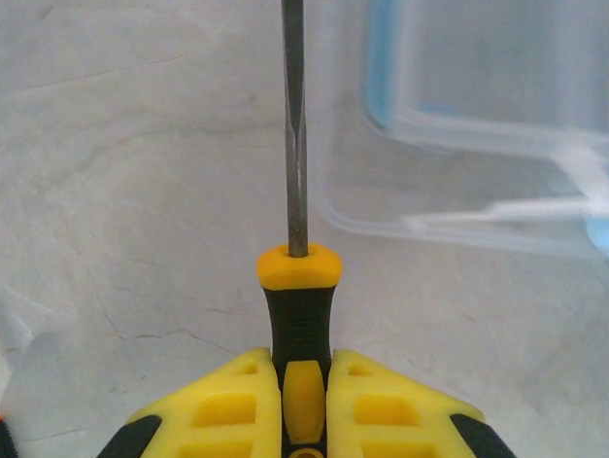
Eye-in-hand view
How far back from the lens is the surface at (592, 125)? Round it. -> 9 in
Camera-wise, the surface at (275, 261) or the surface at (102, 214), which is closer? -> The surface at (275, 261)
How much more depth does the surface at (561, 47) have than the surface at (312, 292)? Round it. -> 7 in
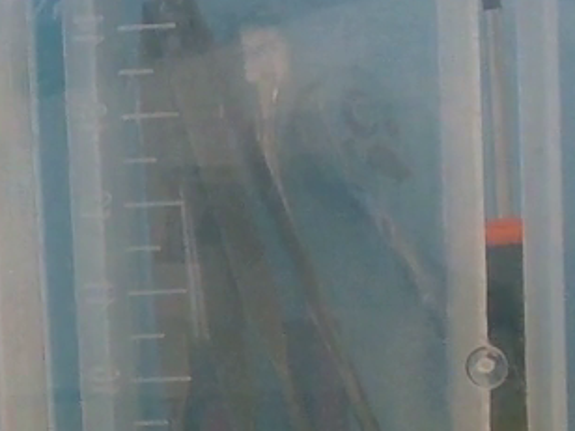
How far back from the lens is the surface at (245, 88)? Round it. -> 5 in
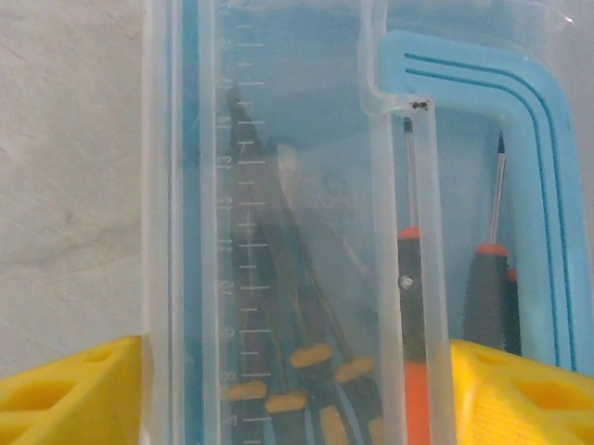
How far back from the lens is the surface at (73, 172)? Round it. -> 8 in
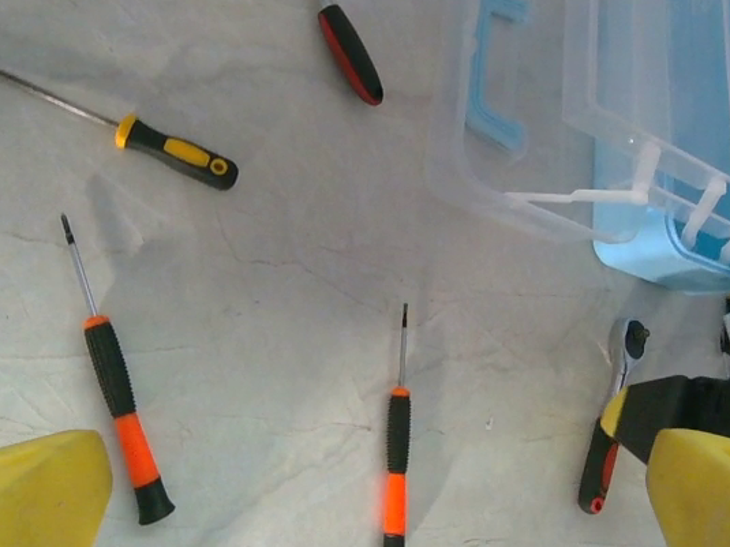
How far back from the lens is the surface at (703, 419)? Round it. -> 12 in
